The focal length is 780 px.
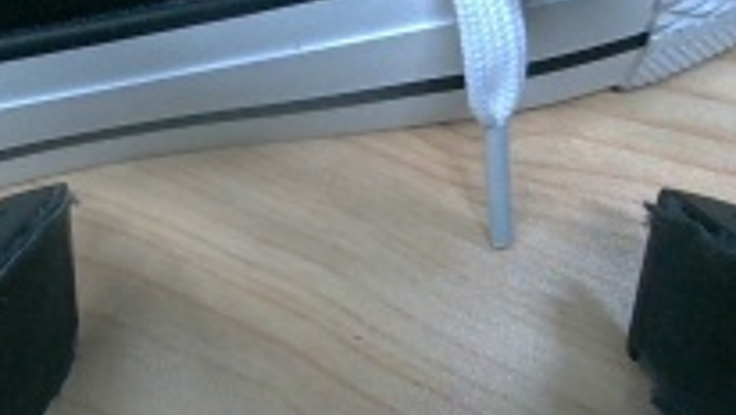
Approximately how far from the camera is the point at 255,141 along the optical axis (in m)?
0.12

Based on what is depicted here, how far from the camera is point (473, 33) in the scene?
9.6 centimetres

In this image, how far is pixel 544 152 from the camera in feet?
0.40

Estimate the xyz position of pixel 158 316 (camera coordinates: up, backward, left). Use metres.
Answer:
(-0.015, -0.104, 0.029)

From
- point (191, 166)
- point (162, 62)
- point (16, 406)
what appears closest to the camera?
point (16, 406)

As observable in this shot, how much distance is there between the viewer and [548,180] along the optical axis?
12.1 cm

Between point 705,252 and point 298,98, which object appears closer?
point 705,252

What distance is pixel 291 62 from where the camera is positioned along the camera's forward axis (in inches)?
3.90

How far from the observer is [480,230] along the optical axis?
116mm

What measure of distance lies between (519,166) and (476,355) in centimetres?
3.1

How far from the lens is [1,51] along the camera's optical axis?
0.09m

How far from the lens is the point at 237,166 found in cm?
11.7

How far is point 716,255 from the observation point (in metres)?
0.08

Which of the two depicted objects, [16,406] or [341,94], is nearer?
[16,406]

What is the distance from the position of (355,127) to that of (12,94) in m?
0.05

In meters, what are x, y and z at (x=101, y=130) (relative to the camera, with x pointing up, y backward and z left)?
(0.010, -0.102, 0.036)

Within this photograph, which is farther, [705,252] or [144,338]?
[144,338]

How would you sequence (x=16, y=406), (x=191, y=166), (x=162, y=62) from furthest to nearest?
(x=191, y=166) → (x=162, y=62) → (x=16, y=406)

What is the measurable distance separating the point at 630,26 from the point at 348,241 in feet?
0.16

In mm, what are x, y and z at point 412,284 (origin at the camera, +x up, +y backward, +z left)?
(-11, -111, -6)

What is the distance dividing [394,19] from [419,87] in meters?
0.01
